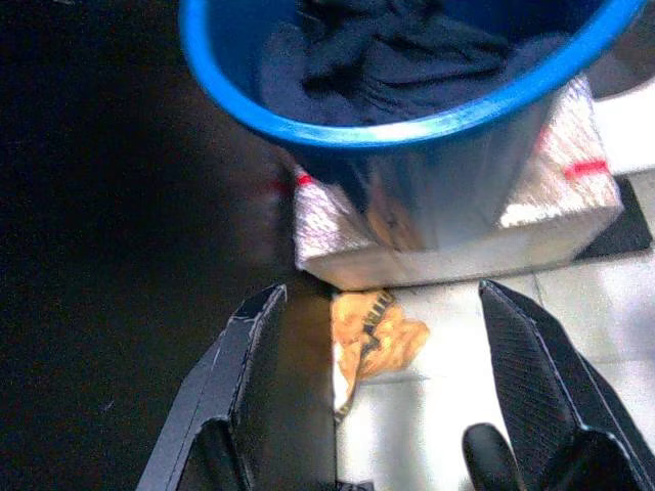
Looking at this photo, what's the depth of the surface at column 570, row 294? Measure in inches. roughly 25.9 inches
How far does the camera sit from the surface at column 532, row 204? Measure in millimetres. roughly 472 millimetres
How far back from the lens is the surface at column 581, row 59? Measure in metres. roughly 0.197 metres
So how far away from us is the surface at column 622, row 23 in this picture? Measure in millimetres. roughly 198 millimetres
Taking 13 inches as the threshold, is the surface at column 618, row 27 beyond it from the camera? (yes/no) no
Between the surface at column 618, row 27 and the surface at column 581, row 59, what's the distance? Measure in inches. roughly 1.0 inches
